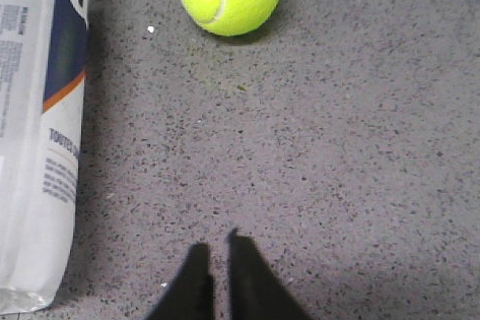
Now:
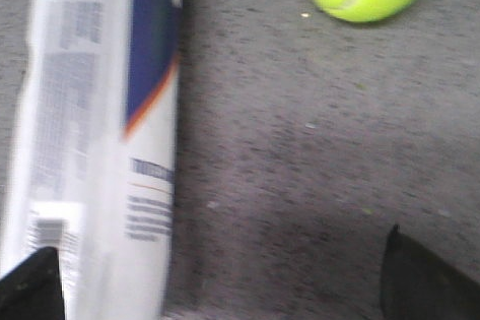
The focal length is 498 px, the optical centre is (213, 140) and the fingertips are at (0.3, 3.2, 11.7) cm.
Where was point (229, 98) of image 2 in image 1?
[125, 105]
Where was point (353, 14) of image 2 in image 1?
[224, 24]
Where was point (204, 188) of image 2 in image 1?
[102, 182]
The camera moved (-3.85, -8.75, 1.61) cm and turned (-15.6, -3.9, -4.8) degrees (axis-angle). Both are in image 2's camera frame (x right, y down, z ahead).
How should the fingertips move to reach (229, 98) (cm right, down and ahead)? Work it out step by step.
Match in image 1: (125, 105)
Lens distortion: small
Corrected for the turn = (125, 105) rotated by (15.6, 3.9, 4.8) degrees = (165, -43)
Shift in y = -43 - 98 = -141 px
Pixels from centre = -43 - 140 = -183 px
Depth = (focal length * move down - pixels from centre * move ahead) / shift = (498 * (-8.75) - (-183) * 1.61) / (-141) = (-4357.5 - (-294.63)) / (-141) = -4062.87 / (-141) = 28.8 cm
Right of the camera = (x - centre x) * depth / focal length = (229 - 213) * 28.8 / 498 = 0.9 cm
Down from the camera = (y - centre y) * depth / focal length = (98 - 140) * 28.8 / 498 = -2.4 cm
From the fingertips = (right, down, depth) - fingertips = (0.9, -2.4, 28.8) - (0.3, 3.2, 11.7) = (0.6, -5.6, 17.1) cm
Is that point where the fingertips would close? no
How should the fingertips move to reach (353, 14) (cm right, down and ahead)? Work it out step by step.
Match in image 1: (224, 24)
Lens distortion: small
Corrected for the turn = (224, 24) rotated by (15.6, 3.9, 4.8) degrees = (278, -131)
Shift in y = -131 - 14 = -145 px
Pixels from centre = -131 - 140 = -271 px
Depth = (focal length * move down - pixels from centre * move ahead) / shift = (498 * (-8.75) - (-271) * 1.61) / (-145) = (-4357.5 - (-436.31)) / (-145) = -3921.19 / (-145) = 27.0 cm
Right of the camera = (x - centre x) * depth / focal length = (353 - 213) * 27.0 / 498 = 7.6 cm
Down from the camera = (y - centre y) * depth / focal length = (14 - 140) * 27.0 / 498 = -6.8 cm
From the fingertips = (right, down, depth) - fingertips = (7.6, -6.8, 27.0) - (0.3, 3.2, 11.7) = (7.3, -10.0, 15.3) cm
Is that point where the fingertips would close? no
